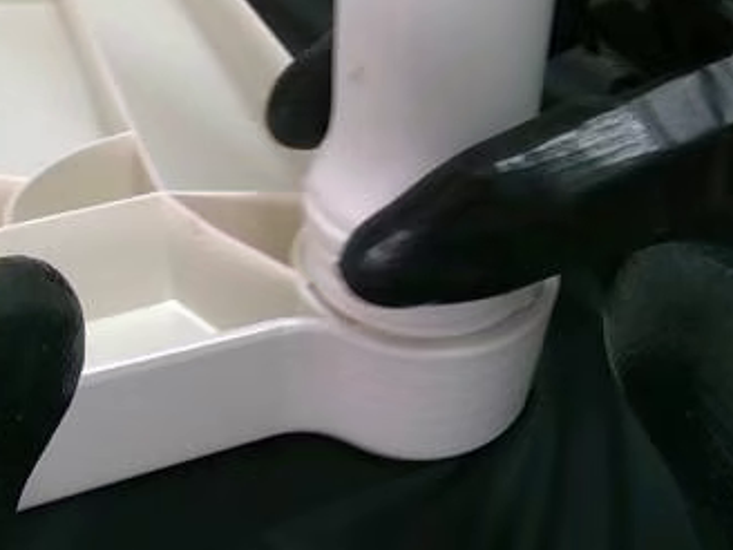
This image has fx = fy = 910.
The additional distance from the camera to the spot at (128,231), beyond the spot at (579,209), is 4.3 cm.
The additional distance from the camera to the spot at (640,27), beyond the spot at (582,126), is 3.3 cm.
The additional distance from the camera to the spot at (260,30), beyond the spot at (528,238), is 10.0 cm.
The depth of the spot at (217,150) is 22.2 cm.
